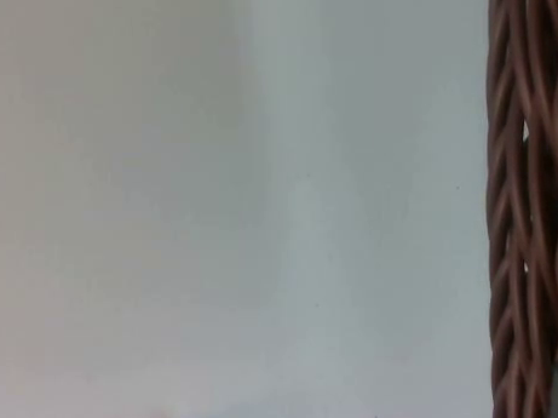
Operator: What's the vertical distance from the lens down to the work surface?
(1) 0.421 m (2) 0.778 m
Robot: (1)
